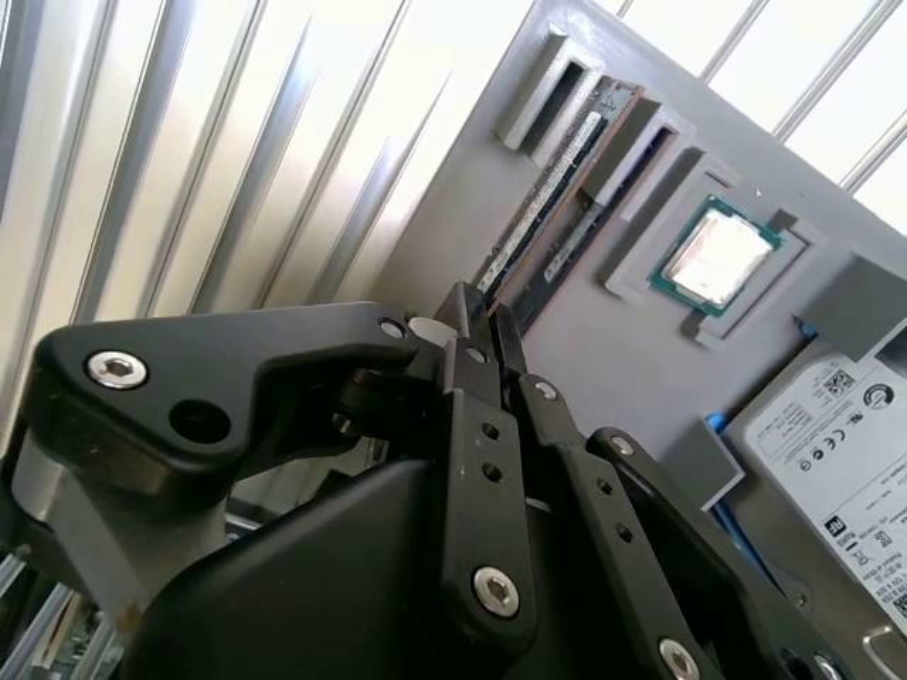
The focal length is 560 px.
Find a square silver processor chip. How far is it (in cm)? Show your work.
Location: (723, 251)
Edges: (690, 295), (745, 222)
Size in the image = √((745 - 690)² + (295 - 222)²) = 91 px
Physical size ≈ 3.2 cm
Depth = focal length · physical size / size in the image = 560 · 3.2 / 91 = 19.7 cm
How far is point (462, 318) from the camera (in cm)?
14.5
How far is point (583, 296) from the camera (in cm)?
22.2
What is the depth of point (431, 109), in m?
0.190
